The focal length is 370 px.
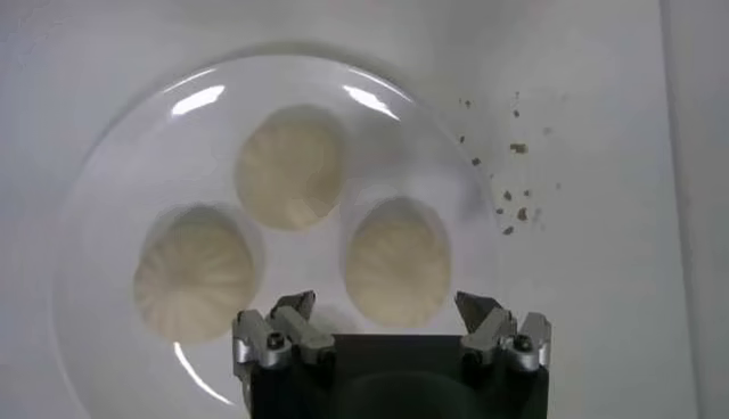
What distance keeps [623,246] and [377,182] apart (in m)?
0.218

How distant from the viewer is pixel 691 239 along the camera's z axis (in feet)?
1.052

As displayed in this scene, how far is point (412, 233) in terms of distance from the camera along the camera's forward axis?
0.946 ft

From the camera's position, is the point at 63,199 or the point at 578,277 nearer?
the point at 63,199

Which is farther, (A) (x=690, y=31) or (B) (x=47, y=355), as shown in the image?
(A) (x=690, y=31)

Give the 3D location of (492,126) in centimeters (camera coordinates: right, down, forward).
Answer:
(10.0, -6.8, 30.1)

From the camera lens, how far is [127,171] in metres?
0.258

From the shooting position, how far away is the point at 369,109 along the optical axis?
27.7cm

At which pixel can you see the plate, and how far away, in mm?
(104, 205), 256 mm

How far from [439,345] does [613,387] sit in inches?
9.91

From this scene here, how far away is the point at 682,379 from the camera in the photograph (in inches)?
12.56

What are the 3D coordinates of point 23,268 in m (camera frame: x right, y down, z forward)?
(-0.241, 0.040, 0.259)

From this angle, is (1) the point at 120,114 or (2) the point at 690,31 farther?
(2) the point at 690,31

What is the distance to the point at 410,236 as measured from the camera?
288 millimetres

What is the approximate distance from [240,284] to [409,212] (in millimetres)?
137

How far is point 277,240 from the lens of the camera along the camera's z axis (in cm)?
27.7

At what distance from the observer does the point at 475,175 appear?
0.290 metres

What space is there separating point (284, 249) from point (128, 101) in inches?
6.14
